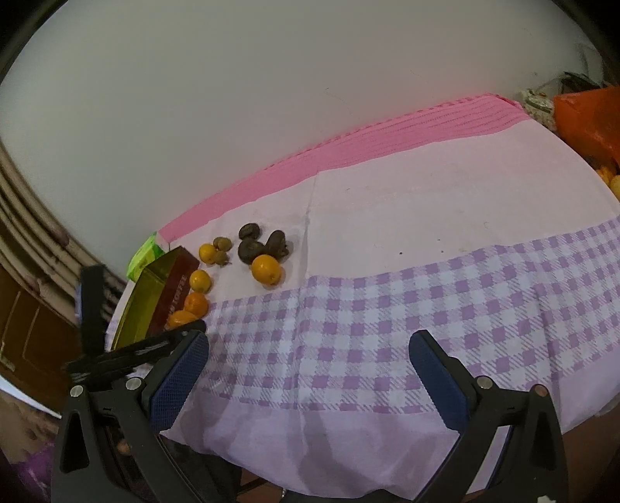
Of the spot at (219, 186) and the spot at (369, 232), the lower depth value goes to the spot at (369, 232).
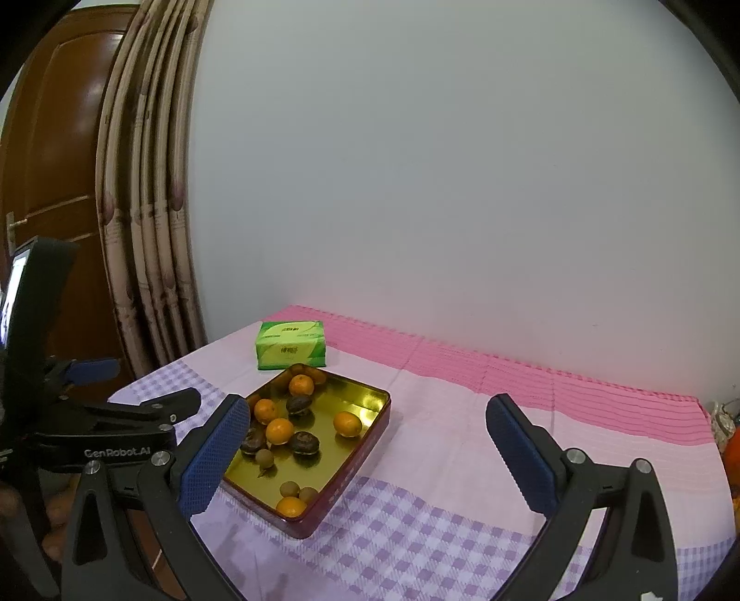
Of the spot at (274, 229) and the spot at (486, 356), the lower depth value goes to the spot at (486, 356).
